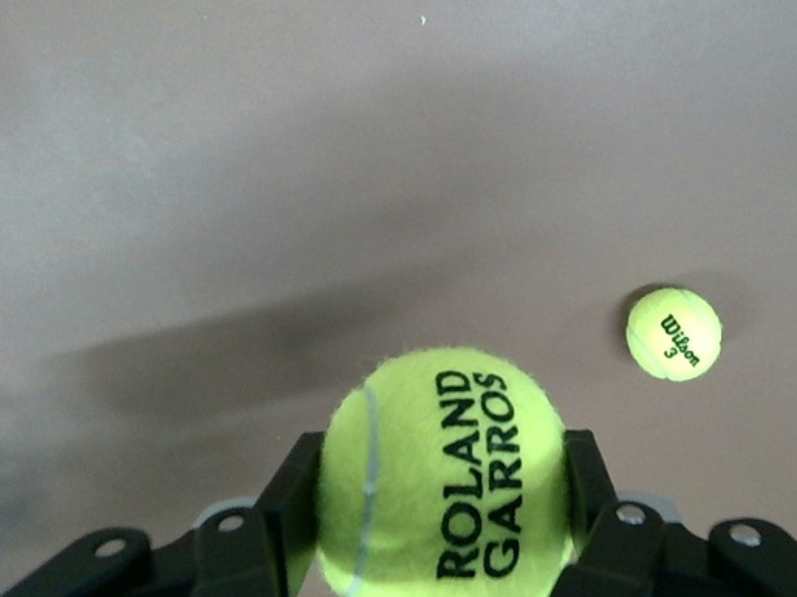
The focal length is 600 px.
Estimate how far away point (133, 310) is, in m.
0.490
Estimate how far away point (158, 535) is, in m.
0.557
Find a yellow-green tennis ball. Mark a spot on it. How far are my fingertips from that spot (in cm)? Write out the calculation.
Where the fingertips would meet: at (447, 455), depth: about 16.4 cm
Yellow-green tennis ball: at (443, 489), depth: about 11.6 cm
Ahead = object depth - fingertip depth = 11.6 - 16.4 = -4.8 cm
Right of the fingertips: about 0.2 cm
Down from the fingertips: about -1.1 cm
Total distance = sqrt(ahead^2 + right^2 + down^2) = sqrt((-4.8)^2 + 0.2^2 + (-1.1)^2) = 4.9 cm
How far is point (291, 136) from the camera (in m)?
0.444
